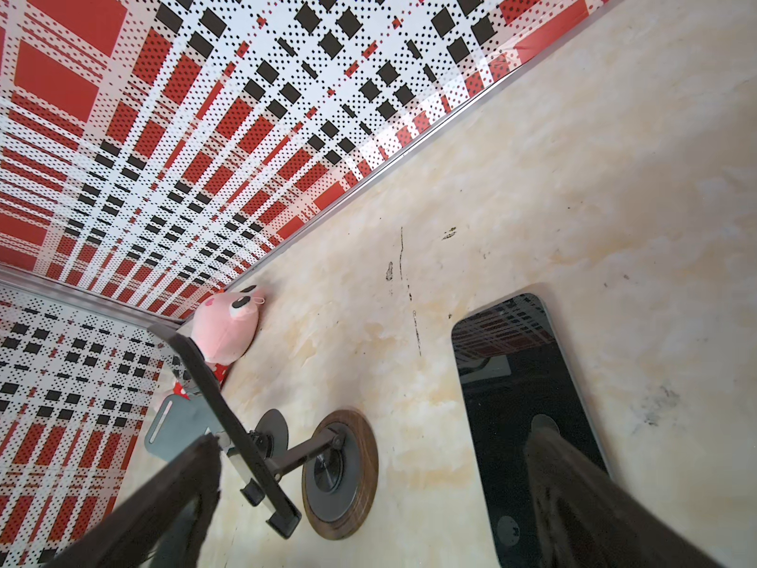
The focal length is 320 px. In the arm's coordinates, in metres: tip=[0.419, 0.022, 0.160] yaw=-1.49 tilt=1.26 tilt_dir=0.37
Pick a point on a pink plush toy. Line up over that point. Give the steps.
Pink plush toy: at (224, 320)
Going straight down, the gripper lands at: (541, 500)
Gap right in the image ≈ -0.343 m
Gap up in the image ≈ 0.219 m
Image right, in the arm's axes = (cos(yaw), sin(yaw)) = (cos(-1.49), sin(-1.49)) = (0.081, -0.997)
Image up, in the arm's axes = (-sin(yaw), cos(yaw)) = (0.997, 0.081)
Move = gap right · image right + gap up · image up = -0.343 · (0.081, -0.997) + 0.219 · (0.997, 0.081) = (0.191, 0.360) m
Target = tip + move = (0.419, 0.022) + (0.191, 0.360) = (0.610, 0.382) m
Length of the move = √(0.191² + 0.360²) = 0.408 m
Lined up to begin with (within 0.02 m)? 0.408 ≥ 0.02, so no
